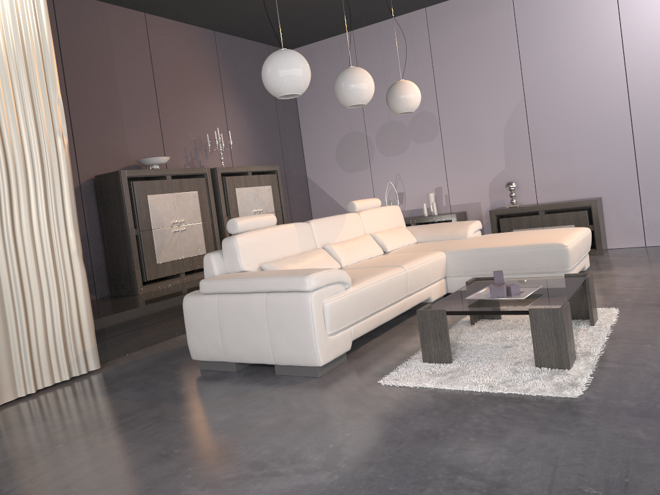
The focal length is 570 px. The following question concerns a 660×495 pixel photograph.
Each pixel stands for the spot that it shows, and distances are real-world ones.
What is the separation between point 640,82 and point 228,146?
4.39m

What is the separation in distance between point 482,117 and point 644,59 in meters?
1.68

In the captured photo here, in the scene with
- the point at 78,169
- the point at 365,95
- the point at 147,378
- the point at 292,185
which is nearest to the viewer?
the point at 147,378

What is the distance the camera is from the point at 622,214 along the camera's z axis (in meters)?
5.87

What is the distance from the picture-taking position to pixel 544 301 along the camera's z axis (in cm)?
273

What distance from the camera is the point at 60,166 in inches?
141

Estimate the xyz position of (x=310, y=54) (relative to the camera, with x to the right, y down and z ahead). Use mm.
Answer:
(-264, -2212, 7663)

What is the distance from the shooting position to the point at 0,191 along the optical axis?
10.6ft

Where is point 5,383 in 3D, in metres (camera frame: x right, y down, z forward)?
(-1.80, 0.91, 3.16)

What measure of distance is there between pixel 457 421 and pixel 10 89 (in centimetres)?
304

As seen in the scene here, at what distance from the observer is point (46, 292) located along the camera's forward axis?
11.2ft

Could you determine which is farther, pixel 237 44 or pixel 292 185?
pixel 292 185

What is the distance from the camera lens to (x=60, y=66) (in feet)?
16.1

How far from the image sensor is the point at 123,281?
4.97 m

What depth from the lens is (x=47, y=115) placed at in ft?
11.5

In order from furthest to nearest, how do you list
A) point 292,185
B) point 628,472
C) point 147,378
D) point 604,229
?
point 292,185
point 604,229
point 147,378
point 628,472

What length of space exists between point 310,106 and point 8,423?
18.7 feet

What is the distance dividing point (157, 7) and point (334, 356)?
4235 millimetres

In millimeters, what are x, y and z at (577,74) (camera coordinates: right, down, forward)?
(2588, -1512, 5961)

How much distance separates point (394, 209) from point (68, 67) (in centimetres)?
314

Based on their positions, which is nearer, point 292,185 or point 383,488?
point 383,488

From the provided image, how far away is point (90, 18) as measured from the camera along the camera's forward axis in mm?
5198

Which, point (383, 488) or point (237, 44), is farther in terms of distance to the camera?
point (237, 44)
